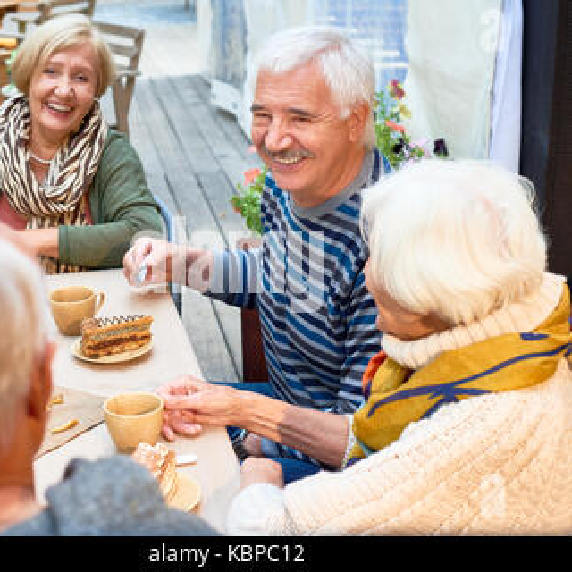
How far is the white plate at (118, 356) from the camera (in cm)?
175.6
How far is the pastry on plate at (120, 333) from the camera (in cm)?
175.7
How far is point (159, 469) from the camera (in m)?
1.284
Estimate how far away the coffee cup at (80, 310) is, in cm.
186.0
